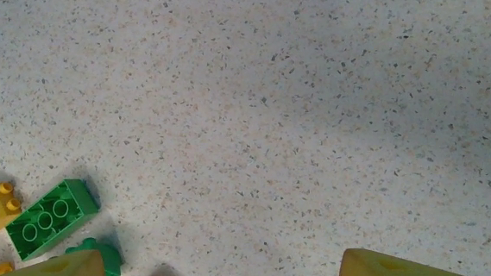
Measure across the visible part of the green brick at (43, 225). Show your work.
Physical size ~ 6.7 cm
Opposite edges: (16, 247), (87, 190)
Size in pixels = sqrt((87 - 16)**2 + (247 - 190)**2) = 91 px
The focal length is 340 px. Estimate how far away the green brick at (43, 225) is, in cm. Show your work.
Distance = focal length * physical size / size in pixels = 340 * 6.7 / 91 = 25.0 cm
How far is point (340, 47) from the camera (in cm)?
23.3
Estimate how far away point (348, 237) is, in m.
0.22
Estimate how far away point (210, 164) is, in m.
0.25
